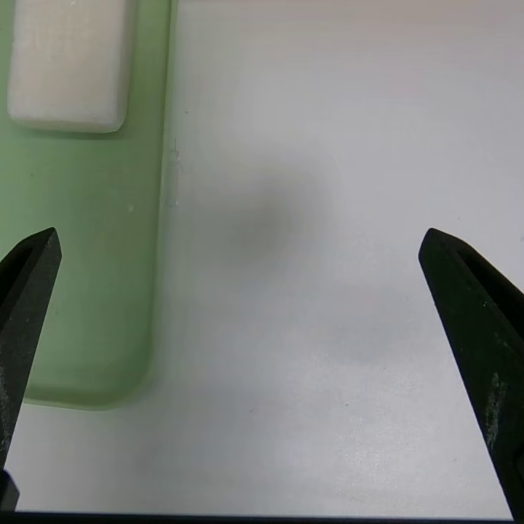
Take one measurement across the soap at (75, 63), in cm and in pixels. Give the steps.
Physical size ≈ 6.0 cm
Opposite edges: (11, 59), (130, 68)
Size in the image = √((130 - 11)² + (68 - 59)²) = 119 px
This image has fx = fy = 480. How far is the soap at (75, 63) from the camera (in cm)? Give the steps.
Depth = focal length · physical size / size in the image = 480 · 6.0 / 119 = 24.2 cm
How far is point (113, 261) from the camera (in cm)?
26.1
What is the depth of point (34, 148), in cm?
27.0
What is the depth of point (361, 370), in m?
0.24
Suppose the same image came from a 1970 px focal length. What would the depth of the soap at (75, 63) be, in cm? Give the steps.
Depth = focal length · physical size / size in the image = 1970 · 6.0 / 119 = 99.3 cm
